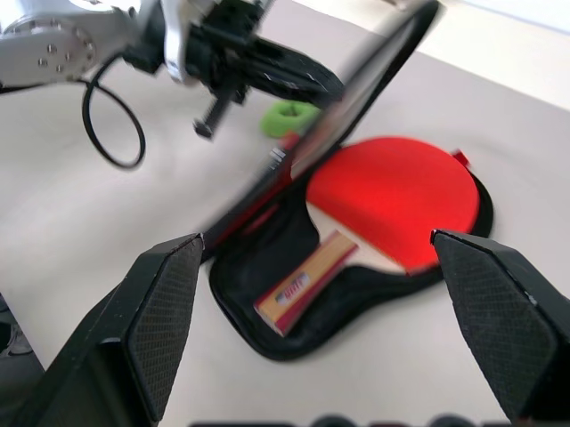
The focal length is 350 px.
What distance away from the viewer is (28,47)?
233mm

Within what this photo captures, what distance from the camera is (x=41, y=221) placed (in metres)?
0.349

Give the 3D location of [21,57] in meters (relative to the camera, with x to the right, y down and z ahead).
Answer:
(-0.174, -0.105, 0.234)

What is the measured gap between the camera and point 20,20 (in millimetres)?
226

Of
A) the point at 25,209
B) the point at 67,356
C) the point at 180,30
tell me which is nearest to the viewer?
the point at 67,356

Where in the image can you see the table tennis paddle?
[391,201]

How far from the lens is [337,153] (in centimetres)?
36.5

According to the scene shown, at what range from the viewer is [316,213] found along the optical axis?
33.2 centimetres

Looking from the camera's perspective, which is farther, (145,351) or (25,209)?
(25,209)

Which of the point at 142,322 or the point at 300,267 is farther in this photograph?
the point at 300,267

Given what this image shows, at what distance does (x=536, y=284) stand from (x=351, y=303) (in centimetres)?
21.7

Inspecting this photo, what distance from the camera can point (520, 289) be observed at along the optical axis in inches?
2.67

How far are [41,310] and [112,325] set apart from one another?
0.970 ft

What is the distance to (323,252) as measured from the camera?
0.304 metres

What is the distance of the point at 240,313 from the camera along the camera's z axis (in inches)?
10.89

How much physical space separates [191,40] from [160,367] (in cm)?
22.9

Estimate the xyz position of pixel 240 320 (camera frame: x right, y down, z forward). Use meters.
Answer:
(-0.031, 0.084, 0.275)

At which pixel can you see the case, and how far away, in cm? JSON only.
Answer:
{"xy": [267, 328], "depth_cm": 26.9}

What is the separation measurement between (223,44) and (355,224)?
0.184 meters
